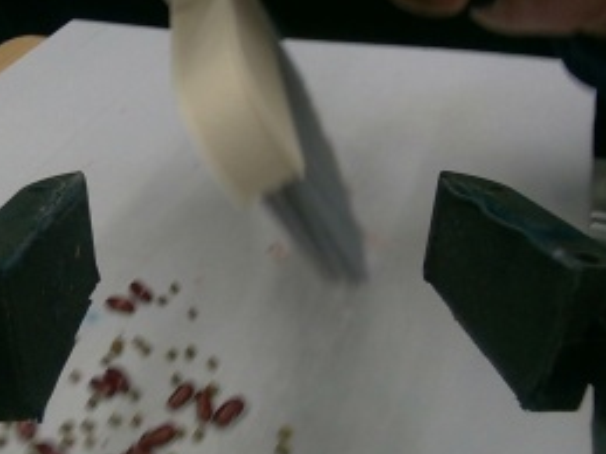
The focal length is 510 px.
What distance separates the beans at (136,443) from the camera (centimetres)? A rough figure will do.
20 cm
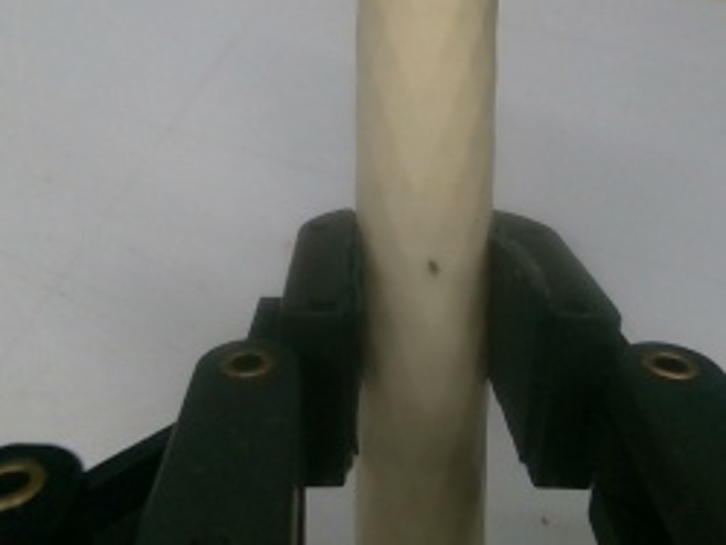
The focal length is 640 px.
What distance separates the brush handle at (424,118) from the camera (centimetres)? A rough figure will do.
9 cm
